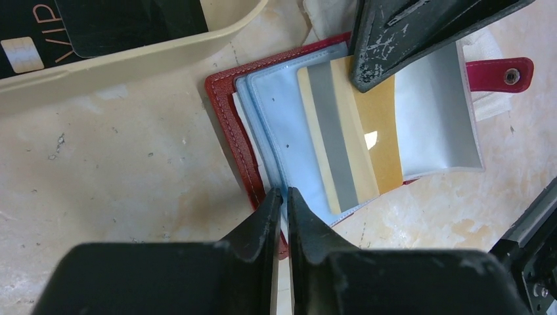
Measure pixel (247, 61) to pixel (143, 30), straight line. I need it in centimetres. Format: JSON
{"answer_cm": 5.0}
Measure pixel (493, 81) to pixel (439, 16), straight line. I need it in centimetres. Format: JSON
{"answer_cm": 8.6}
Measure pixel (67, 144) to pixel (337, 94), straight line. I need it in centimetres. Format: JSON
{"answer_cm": 12.6}
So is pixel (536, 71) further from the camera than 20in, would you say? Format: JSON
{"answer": false}
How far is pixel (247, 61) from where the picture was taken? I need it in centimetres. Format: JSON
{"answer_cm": 14.6}
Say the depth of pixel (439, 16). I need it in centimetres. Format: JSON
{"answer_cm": 12.1}
